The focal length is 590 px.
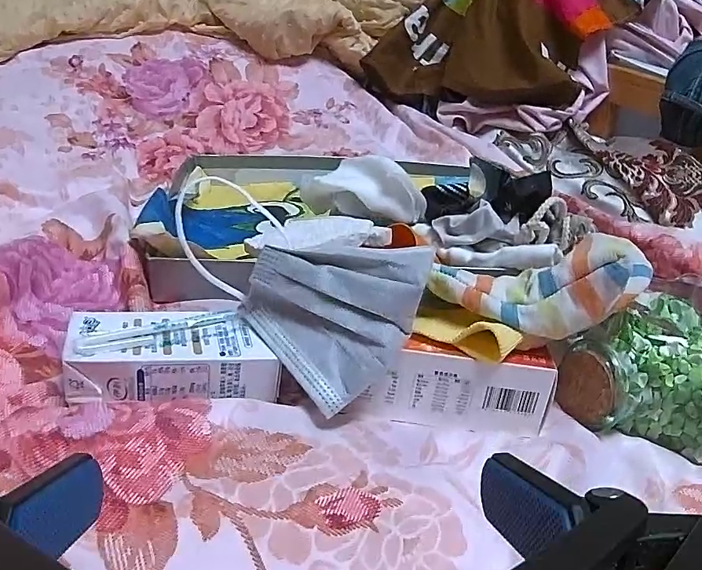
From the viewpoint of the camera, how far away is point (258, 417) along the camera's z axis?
0.881 feet

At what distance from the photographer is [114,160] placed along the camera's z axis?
615 mm

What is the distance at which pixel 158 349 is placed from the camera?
0.28 m

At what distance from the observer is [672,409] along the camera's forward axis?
310 mm

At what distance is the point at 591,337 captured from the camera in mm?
321

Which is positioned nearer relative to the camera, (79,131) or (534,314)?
(534,314)

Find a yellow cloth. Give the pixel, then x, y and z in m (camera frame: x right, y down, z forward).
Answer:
[466, 338], at (0.061, 0.028, 0.306)

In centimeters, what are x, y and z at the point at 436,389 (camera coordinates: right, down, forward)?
(4.6, 5.5, 30.8)

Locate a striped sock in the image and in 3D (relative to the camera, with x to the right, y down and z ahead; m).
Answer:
(545,291), at (0.104, 0.003, 0.304)

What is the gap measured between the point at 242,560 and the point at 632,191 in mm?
555

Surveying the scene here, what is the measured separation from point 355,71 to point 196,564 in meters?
0.80

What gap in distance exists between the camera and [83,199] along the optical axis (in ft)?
1.49

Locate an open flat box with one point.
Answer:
(176, 279)

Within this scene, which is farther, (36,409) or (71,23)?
(71,23)

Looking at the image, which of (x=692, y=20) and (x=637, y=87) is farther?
(x=692, y=20)

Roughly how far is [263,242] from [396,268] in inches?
5.41

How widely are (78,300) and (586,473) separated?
12.47 inches

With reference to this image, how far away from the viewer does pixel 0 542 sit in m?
0.07

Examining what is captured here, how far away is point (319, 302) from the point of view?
0.958 ft

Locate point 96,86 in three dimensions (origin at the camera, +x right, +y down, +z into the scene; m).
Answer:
(-0.319, -0.259, 0.674)

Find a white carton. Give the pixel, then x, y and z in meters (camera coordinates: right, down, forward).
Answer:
(168, 366), at (-0.088, 0.039, 0.275)

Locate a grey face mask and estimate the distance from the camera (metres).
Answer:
(333, 319), 0.286 metres
